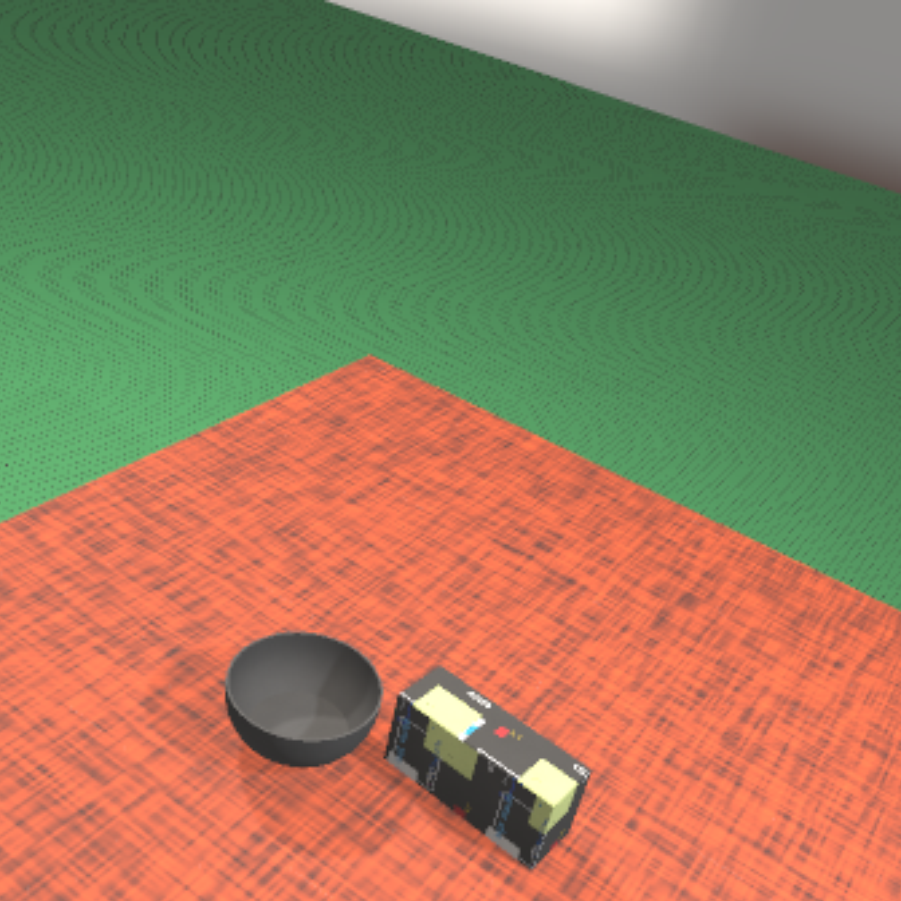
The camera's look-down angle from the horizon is 30°.
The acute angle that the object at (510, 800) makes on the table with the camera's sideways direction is 39°.
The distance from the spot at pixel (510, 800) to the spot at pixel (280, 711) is 15.1cm.
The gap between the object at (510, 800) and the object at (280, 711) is 0.8cm.
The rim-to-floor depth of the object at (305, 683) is 3.5cm.
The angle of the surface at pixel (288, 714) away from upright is 90°.
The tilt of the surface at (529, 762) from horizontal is 0°.
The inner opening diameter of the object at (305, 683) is 8.6cm.
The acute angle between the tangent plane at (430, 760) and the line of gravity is 0°.
